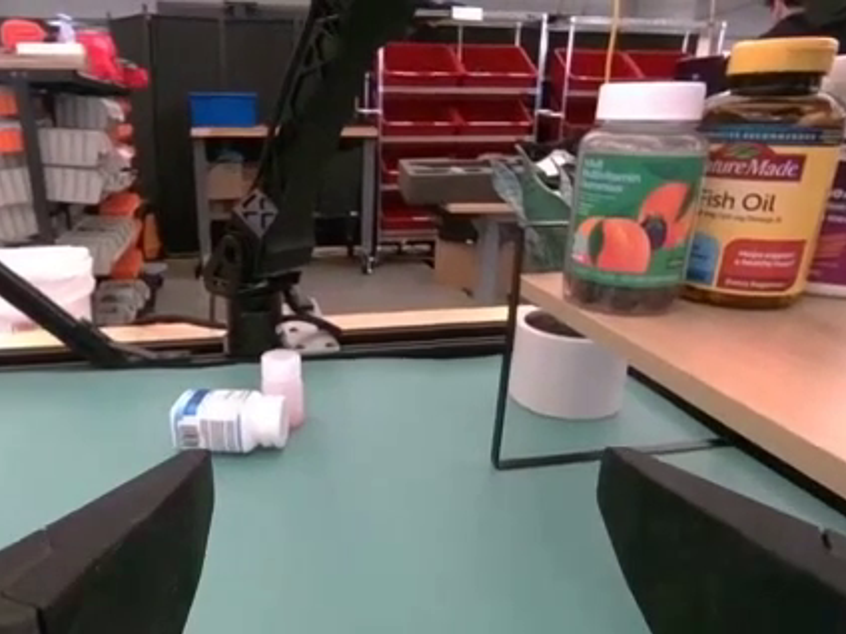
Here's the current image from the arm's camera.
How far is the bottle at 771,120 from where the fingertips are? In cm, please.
Around 32.2 cm, I'd say.
